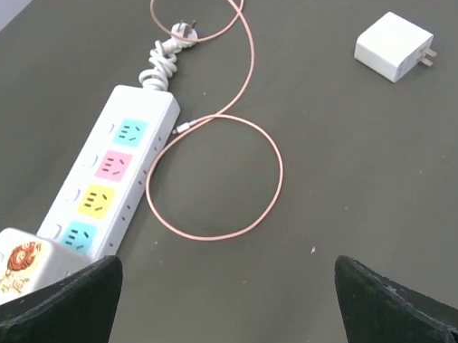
(1) What width must the gripper clear to close on the small white adapter at 393,44 in cm? Format: JSON
Solution: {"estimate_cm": 6.5}
